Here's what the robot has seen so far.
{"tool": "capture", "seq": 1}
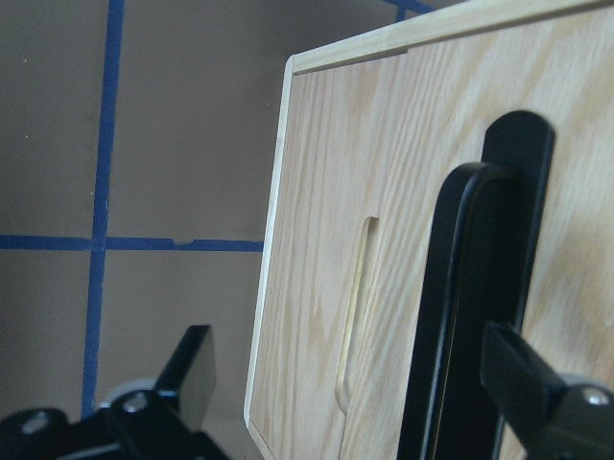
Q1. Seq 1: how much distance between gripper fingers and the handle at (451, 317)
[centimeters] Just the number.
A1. 3.7

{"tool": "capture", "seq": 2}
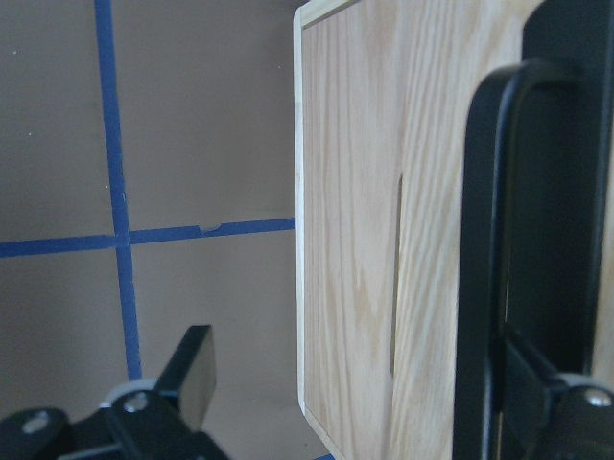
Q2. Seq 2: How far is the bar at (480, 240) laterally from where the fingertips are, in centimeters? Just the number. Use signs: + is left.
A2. -3.5

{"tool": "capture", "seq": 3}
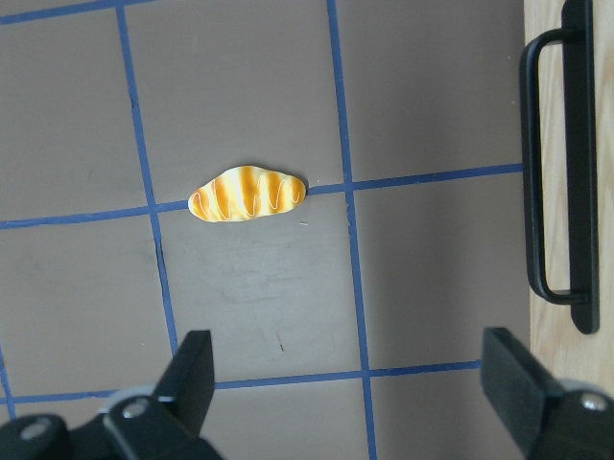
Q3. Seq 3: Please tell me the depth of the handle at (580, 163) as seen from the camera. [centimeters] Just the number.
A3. 31.4

